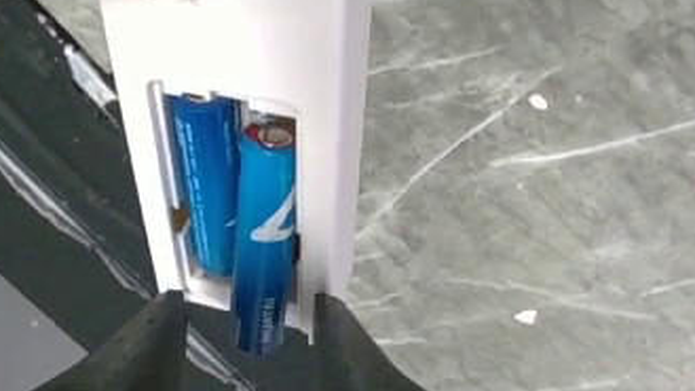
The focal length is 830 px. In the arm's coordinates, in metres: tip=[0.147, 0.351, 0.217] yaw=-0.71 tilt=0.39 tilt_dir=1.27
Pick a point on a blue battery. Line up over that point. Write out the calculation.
Blue battery: pixel (265, 250)
Where the gripper would land: (243, 306)
Offset right in the image ≈ 0.004 m
Offset up in the image ≈ 0.012 m
Image right, in the arm's axes = (cos(yaw), sin(yaw)) = (cos(-0.71), sin(-0.71)) = (0.758, -0.652)
Image up, in the arm's axes = (-sin(yaw), cos(yaw)) = (0.652, 0.758)
Move = offset right × image right + offset up × image up = 0.004 × (0.758, -0.652) + 0.012 × (0.652, 0.758) = (0.011, 0.006) m
New position = tip + move = (0.147, 0.351) + (0.011, 0.006) = (0.158, 0.357) m
Length of the move = √(0.011² + 0.006²) = 0.013 m
Lined up before the move (within 0.02 m)? 0.013 < 0.02, so yes
